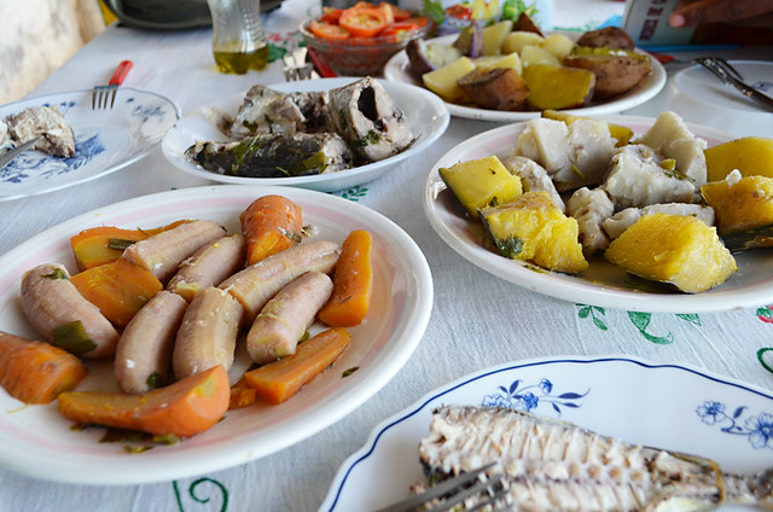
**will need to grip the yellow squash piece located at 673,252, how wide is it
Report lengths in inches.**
1.6

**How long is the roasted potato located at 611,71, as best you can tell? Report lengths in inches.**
3.1

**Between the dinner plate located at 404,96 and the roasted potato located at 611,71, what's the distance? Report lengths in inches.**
7.9

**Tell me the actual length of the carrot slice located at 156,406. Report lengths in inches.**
3.4

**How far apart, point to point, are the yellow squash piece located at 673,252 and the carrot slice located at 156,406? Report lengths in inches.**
12.2

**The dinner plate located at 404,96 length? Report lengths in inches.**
10.3

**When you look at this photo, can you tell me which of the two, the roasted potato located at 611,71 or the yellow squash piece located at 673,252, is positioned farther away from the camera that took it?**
roasted potato

